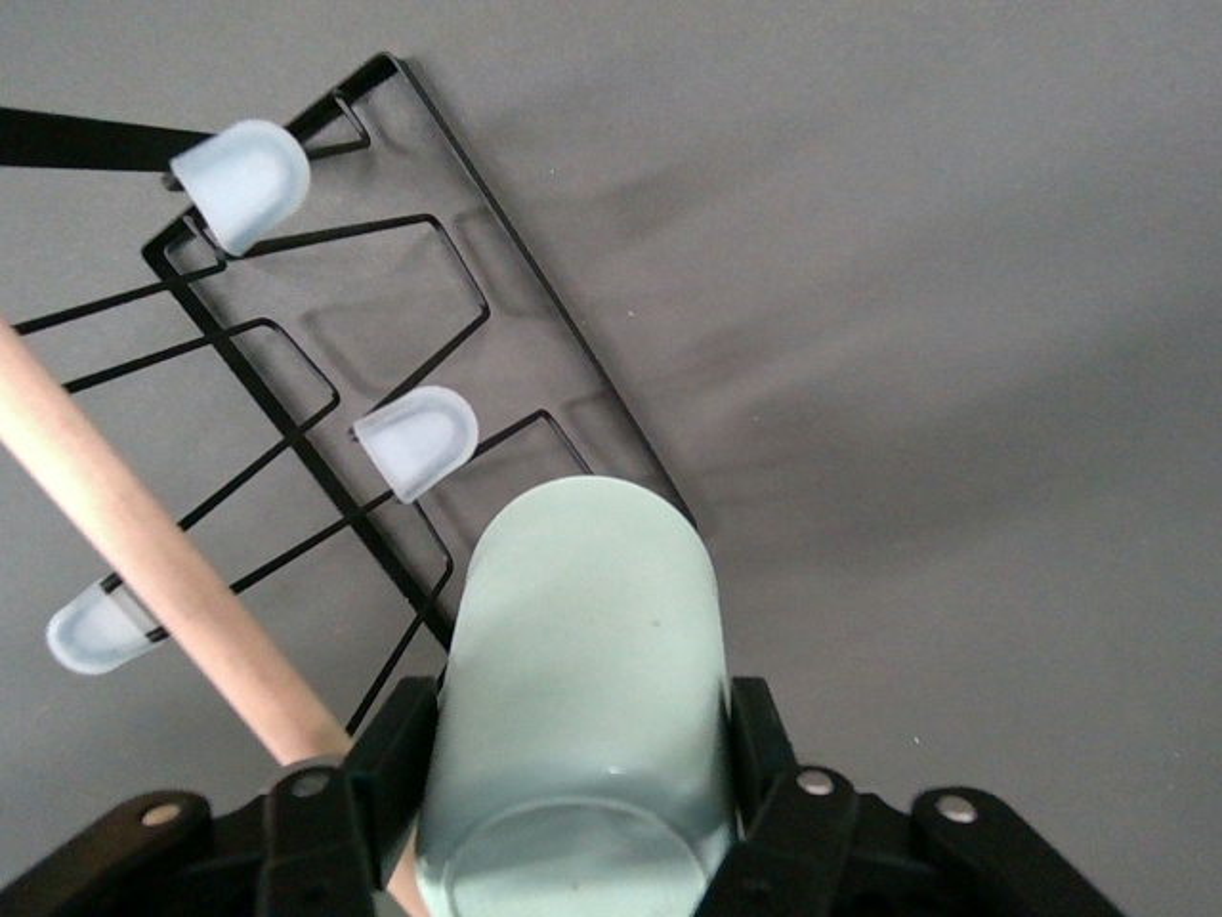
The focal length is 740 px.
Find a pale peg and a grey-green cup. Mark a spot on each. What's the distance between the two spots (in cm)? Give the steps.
Pale peg: pixel (419, 438), depth ≈ 15.8 cm
Grey-green cup: pixel (577, 686), depth ≈ 12.8 cm
Offset in the image plane ≈ 5.7 cm
Depth offset = 15.8 - 12.8 = 3.0 cm
Distance = √(offset in the image plane² + depth offset²) = √(5.7² + 3.0²) = 6.4 cm
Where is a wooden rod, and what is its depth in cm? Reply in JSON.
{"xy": [165, 554], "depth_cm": 15.0}
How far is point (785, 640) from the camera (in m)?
0.349
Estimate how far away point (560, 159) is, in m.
0.284
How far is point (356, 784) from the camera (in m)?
0.119
